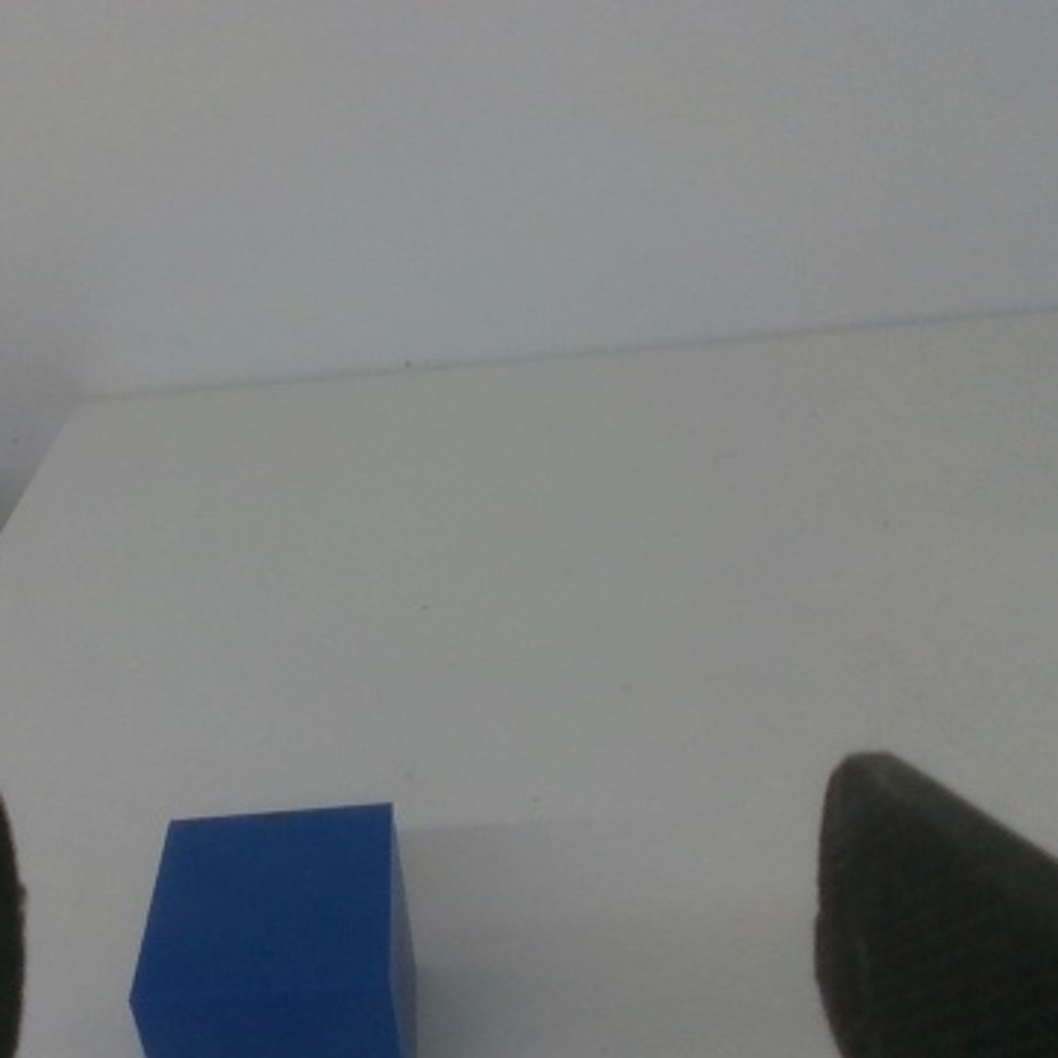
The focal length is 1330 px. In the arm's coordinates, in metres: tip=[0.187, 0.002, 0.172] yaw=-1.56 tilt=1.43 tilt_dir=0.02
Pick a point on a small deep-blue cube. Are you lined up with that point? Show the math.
Small deep-blue cube: at (277, 980)
Where the gripper would land if it went straight down: below the image
Offset right in the image ~ -0.036 m
Offset up in the image ~ 0.094 m
Image right, in the arm's axes = (cos(yaw), sin(yaw)) = (cos(-1.56), sin(-1.56)) = (0.011, -1.000)
Image up, in the arm's axes = (-sin(yaw), cos(yaw)) = (1.000, 0.011)
Move = offset right * image right + offset up * image up = -0.036 * (0.011, -1.000) + 0.094 * (1.000, 0.011) = (0.094, 0.037) m
New position = tip + move = (0.187, 0.002) + (0.094, 0.037) = (0.281, 0.039) m
Length of the move = sqrt(0.094**2 + 0.037**2) = 0.101 m
Lined up (within 0.02 m)? 0.101 >= 0.02, so no
